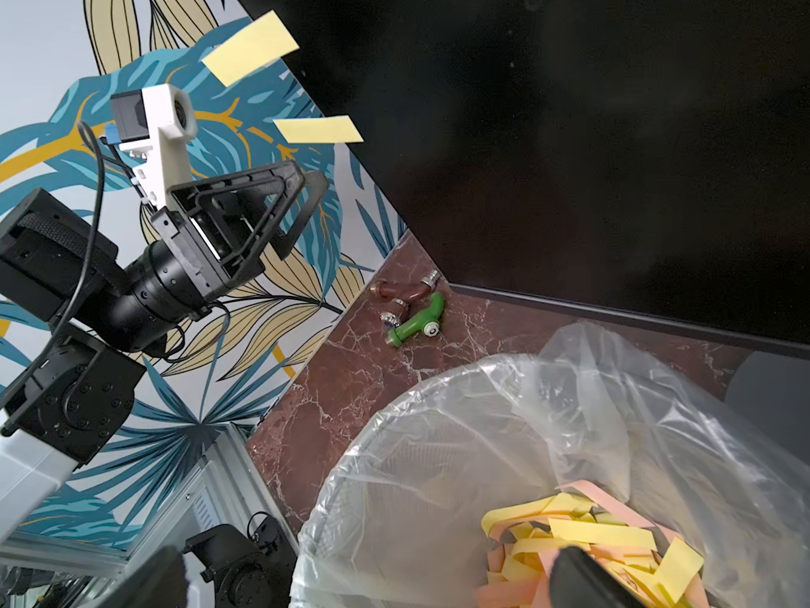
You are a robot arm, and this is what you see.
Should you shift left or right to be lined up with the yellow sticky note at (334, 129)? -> left
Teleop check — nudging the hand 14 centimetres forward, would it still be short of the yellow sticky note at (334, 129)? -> yes
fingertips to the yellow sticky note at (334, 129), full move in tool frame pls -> 2.3 centimetres left; 8.3 centimetres up; 22.0 centimetres forward
